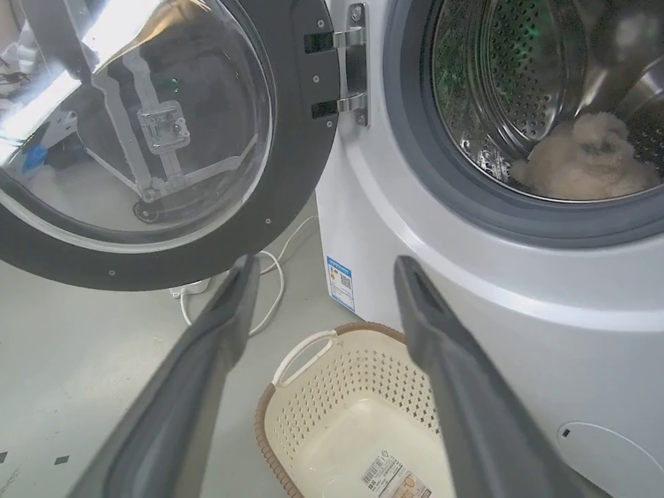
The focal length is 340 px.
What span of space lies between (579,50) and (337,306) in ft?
2.075

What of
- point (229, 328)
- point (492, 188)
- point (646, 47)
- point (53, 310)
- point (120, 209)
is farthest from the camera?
point (53, 310)

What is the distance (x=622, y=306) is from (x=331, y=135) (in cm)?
36.1

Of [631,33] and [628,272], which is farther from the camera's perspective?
[631,33]

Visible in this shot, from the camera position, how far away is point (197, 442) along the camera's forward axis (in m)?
0.063

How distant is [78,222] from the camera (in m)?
0.368

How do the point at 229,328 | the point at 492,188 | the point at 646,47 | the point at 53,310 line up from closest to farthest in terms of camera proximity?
the point at 229,328
the point at 492,188
the point at 646,47
the point at 53,310

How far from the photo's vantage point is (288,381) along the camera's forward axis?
1.496 ft

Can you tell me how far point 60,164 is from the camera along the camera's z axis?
333 millimetres

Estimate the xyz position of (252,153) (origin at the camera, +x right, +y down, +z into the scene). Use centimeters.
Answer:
(-9.8, -11.7, 41.1)

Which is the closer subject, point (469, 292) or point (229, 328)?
point (229, 328)

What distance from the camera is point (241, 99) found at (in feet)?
1.238

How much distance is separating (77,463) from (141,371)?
0.586ft

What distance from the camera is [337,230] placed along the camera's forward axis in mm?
596

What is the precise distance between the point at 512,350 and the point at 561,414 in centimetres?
9.4

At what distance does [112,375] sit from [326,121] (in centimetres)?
64.4

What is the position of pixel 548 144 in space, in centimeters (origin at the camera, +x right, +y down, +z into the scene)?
(33.8, -16.3, 53.6)

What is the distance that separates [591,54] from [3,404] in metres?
1.230

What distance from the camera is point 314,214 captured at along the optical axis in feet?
3.617

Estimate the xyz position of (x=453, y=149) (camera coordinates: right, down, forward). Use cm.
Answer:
(15.9, -13.1, 45.1)

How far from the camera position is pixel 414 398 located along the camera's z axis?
0.515 m

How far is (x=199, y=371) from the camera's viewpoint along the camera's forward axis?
0.071 metres

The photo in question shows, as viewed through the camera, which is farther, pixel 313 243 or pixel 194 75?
pixel 313 243
